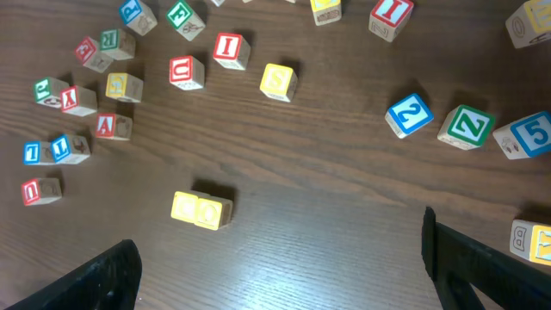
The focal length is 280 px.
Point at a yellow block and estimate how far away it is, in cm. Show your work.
Location: (278, 73)
Edge pixels: (272, 93), (280, 66)
Size in pixels = sqrt((280 - 272)^2 + (93 - 66)^2) = 28 px
Physical size ≈ 3.0 cm
Depth = focal length * physical size / size in pixels = 280 * 3.0 / 28 = 30.0 cm
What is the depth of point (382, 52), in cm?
29.7
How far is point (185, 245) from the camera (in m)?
0.34
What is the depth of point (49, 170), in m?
0.41
